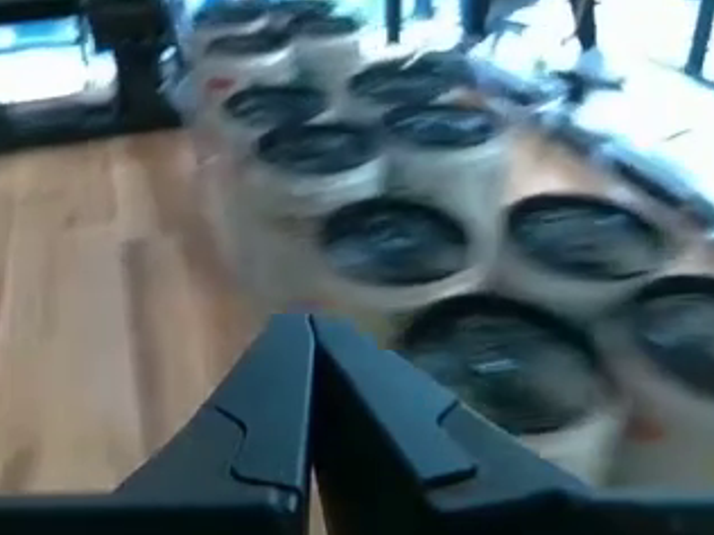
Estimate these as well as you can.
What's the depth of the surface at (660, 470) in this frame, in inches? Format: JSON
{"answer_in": 8.1}
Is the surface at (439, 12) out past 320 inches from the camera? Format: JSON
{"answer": false}
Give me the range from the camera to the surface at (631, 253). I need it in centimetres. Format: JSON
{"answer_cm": 25.1}
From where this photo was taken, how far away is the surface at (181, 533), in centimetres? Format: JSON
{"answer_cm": 3.5}
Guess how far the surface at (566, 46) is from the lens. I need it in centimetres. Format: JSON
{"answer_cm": 354.7}
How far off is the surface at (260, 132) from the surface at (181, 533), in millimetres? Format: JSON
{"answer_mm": 323}
